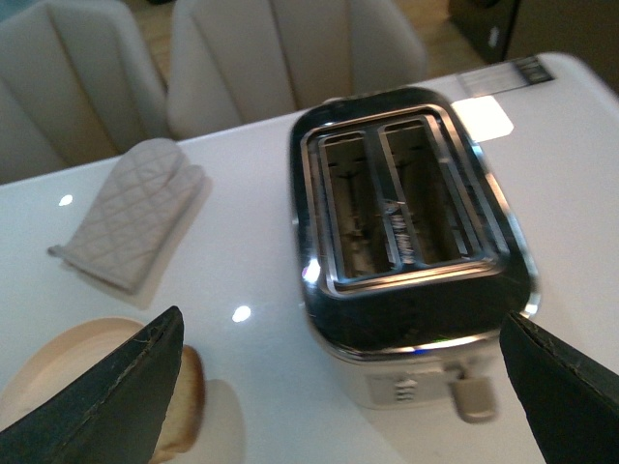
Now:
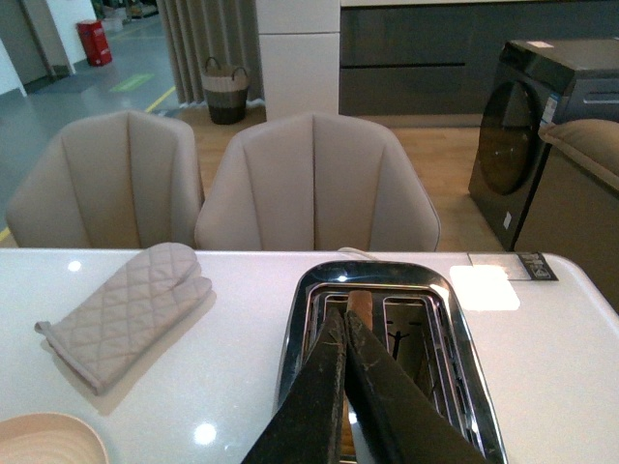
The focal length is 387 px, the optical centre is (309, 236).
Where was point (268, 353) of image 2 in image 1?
[278, 220]
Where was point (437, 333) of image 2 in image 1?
[440, 149]
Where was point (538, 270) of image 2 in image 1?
[533, 73]
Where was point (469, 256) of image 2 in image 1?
[461, 76]
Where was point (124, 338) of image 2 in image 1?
[136, 240]
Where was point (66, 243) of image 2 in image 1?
[44, 170]
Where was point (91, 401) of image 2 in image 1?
[127, 301]
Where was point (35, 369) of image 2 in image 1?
[66, 288]
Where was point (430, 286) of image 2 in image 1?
[426, 105]
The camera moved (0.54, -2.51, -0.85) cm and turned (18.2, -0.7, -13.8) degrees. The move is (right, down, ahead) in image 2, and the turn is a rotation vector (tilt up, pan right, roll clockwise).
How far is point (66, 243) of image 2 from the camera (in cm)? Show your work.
Match in image 1: (44, 170)
Lens distortion: small
Corrected for the turn = (44, 170) rotated by (-18.2, 0.7, 13.8) degrees = (66, 234)
Parallax in y = 234 - 243 = -9 px, too small to triangulate
Estimated depth ≈ 91.4 cm
